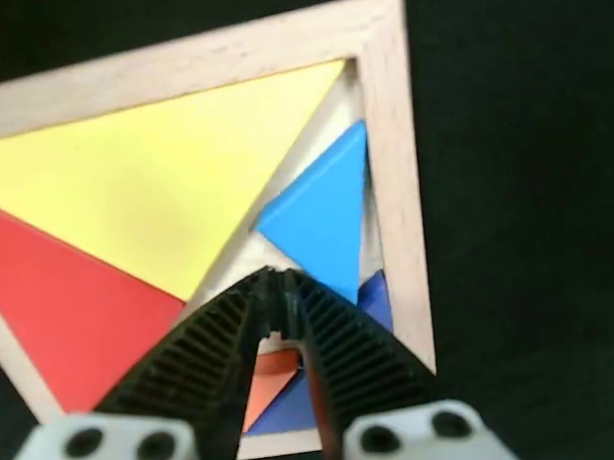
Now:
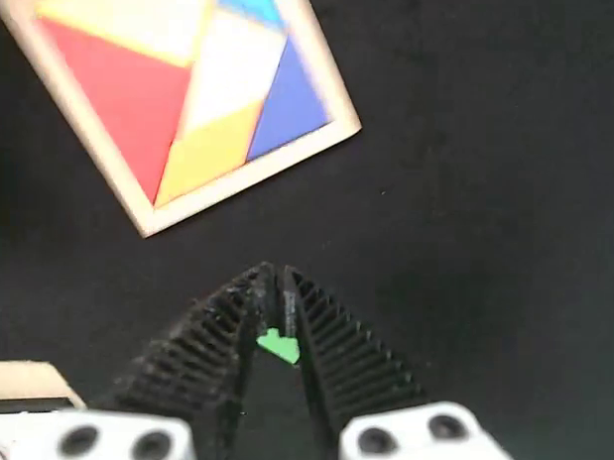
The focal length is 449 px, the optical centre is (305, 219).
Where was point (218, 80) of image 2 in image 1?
hidden
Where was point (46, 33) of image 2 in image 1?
out of view
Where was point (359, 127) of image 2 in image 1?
hidden
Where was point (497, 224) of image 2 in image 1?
out of view
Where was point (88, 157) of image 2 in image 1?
[7, 385]
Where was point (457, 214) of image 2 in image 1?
out of view
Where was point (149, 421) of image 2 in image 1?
on the gripper
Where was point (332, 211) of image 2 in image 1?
out of view
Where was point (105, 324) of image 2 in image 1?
out of view
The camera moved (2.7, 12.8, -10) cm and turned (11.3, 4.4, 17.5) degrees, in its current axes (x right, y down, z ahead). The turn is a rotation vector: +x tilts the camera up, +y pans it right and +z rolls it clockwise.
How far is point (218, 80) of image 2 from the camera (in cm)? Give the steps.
Match in image 1: hidden, so can't triangulate
Estimated depth ≈ 21.4 cm
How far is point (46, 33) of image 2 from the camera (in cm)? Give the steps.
Match in image 1: out of view, so can't triangulate
Estimated depth ≈ 19.5 cm
